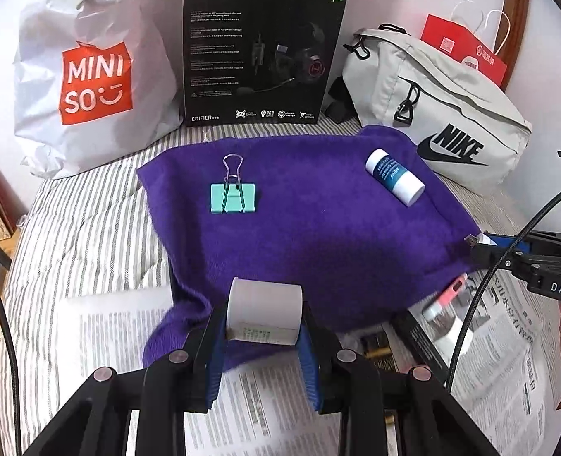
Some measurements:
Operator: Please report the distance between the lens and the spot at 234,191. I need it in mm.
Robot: 234
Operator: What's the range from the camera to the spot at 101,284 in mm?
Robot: 176
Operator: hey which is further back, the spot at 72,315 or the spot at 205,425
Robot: spot at 72,315
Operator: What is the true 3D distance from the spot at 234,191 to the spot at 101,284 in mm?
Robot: 150
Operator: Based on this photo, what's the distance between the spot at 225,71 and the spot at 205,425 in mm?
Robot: 379
